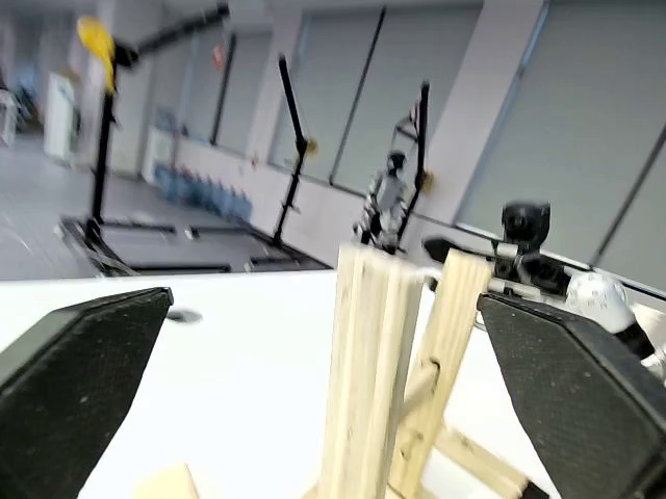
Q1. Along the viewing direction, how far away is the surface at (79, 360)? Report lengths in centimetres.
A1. The camera is 6.2 centimetres from the surface at (79, 360).

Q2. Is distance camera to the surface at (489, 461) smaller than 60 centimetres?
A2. Yes

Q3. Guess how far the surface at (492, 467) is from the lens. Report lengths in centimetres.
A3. About 35.5 centimetres.

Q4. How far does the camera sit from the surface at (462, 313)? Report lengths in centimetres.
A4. It's 25.3 centimetres away.

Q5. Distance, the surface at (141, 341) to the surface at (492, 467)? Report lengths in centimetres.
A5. Straight line: 40.9 centimetres.

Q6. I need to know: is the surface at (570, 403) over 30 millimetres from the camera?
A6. Yes

